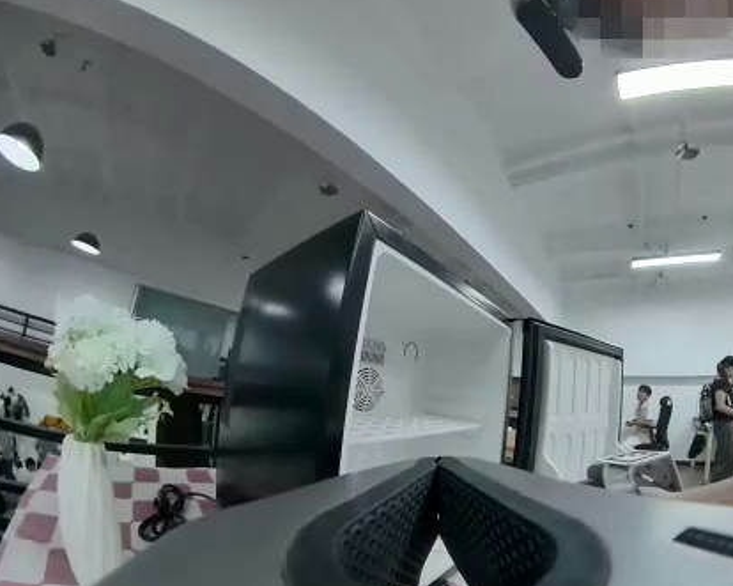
> Find how much deeper the point at (241, 193) is than the point at (482, 271) in this image.
Around 0.90m, I think.
> which one is more distant the point at (216, 310) or the point at (471, 229)
The farther one is the point at (216, 310).
> Range to the fridge near (289, 390)?
I'd say 0.25m.
> In the actual world, the point at (477, 186) is how far from the fridge near (289, 390)?
Estimated: 2.41m.
> The point at (471, 229) and the point at (234, 434): distance?
I'd say 2.04m.
> What's the distance to the point at (234, 434) from the camera position?
The point at (234, 434) sits about 0.35m away.
> The point at (216, 310) and the point at (278, 310): distance?
Somewhere around 5.28m.
> Which one is more in the foreground, the point at (278, 310) or the point at (477, 186)?
The point at (278, 310) is closest.
